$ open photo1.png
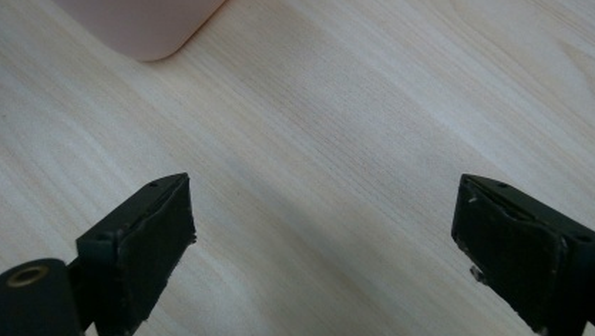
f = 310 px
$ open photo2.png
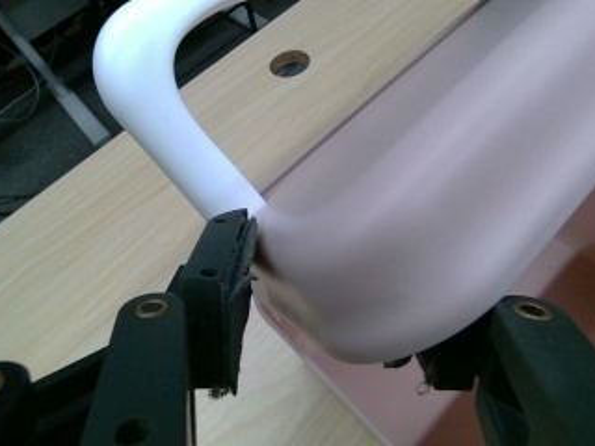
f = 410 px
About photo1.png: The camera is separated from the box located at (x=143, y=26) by twelve centimetres.
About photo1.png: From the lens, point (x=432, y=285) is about thirteen centimetres away.
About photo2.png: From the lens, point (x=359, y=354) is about eight centimetres away.
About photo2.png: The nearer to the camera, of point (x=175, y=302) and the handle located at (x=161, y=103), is point (x=175, y=302).
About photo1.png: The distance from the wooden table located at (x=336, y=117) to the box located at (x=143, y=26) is nine centimetres.
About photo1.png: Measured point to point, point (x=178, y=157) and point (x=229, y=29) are seven centimetres apart.
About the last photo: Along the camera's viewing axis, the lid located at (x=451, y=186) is eight centimetres out.
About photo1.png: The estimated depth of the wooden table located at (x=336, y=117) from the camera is fourteen centimetres.
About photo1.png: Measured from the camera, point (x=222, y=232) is thirteen centimetres away.
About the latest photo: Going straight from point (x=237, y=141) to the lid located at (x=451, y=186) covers thirty-eight centimetres.
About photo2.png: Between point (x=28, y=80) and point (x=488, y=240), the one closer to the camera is point (x=488, y=240).
